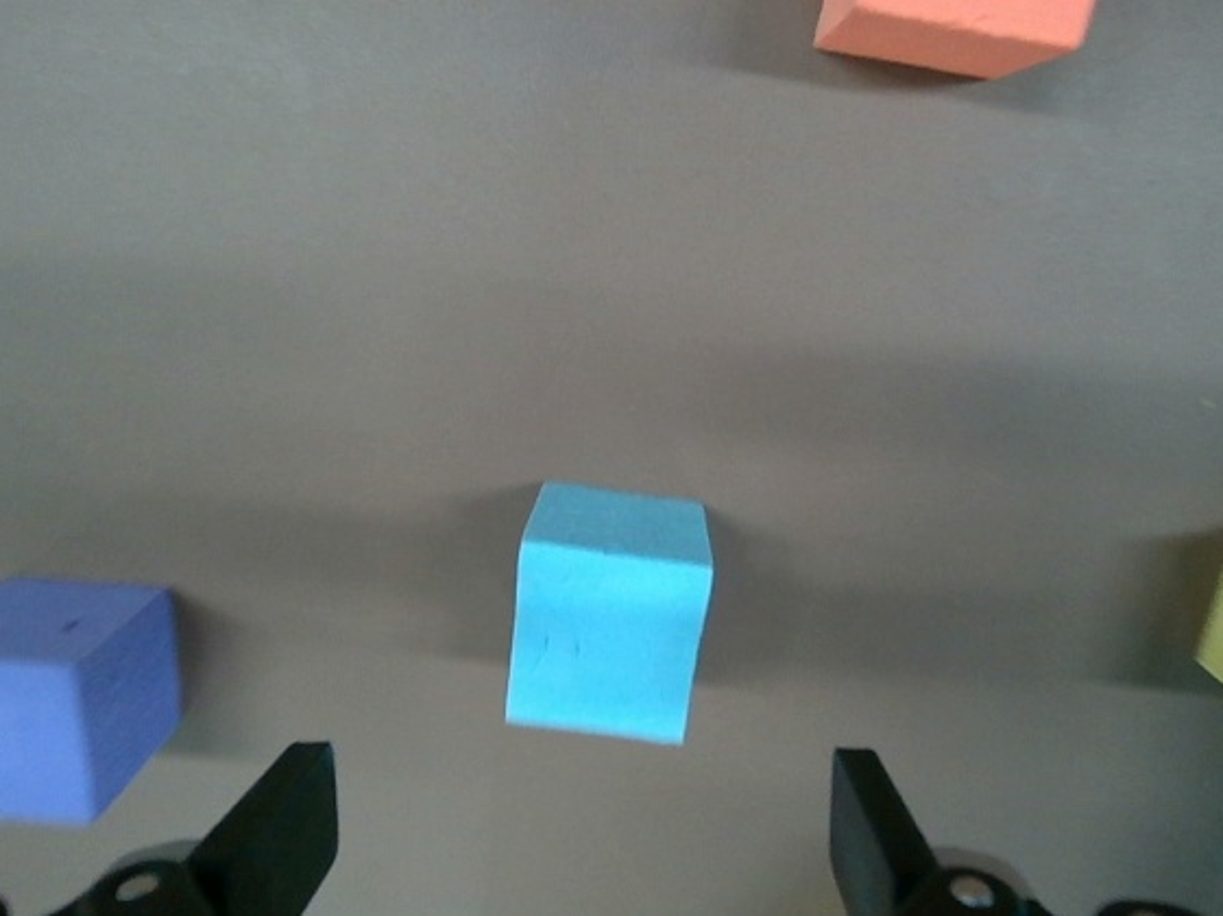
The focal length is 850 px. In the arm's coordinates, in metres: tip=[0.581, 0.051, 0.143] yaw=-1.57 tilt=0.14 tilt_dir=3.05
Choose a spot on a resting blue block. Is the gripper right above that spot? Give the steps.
Resting blue block: at (62, 675)
Going straight down, the gripper lands at: (611, 578)
Error right in the picture: about -0.175 m
Error up in the picture: about -0.033 m
Picture right, in the arm's axes = (cos(yaw), sin(yaw)) = (cos(-1.57), sin(-1.57)) = (0.001, -1.000)
Picture up, in the arm's axes = (-sin(yaw), cos(yaw)) = (1.000, 0.001)
Move = error right * picture right + error up * picture up = -0.175 * (0.001, -1.000) + (-0.033) * (1.000, 0.001) = (-0.033, 0.175) m
Goal = tip + move = (0.581, 0.051) + (-0.033, 0.175) = (0.548, 0.226) m
Distance to move = sqrt((-0.033)^2 + 0.175^2) = 0.178 m
Lined up (within 0.02 m)? 0.178 >= 0.02, so no
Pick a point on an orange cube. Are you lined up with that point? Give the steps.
Orange cube: at (962, 3)
Going straight down, the gripper lands at: (611, 578)
Error right in the picture: about 0.093 m
Error up in the picture: about 0.158 m
Picture right, in the arm's axes = (cos(yaw), sin(yaw)) = (cos(-1.57), sin(-1.57)) = (0.001, -1.000)
Picture up, in the arm's axes = (-sin(yaw), cos(yaw)) = (1.000, 0.001)
Move = error right * picture right + error up * picture up = 0.093 * (0.001, -1.000) + 0.158 * (1.000, 0.001) = (0.158, -0.093) m
Goal = tip + move = (0.581, 0.051) + (0.158, -0.093) = (0.739, -0.042) m
Distance to move = sqrt(0.158^2 + (-0.093)^2) = 0.183 m
Lined up (within 0.02 m)? 0.183 >= 0.02, so no
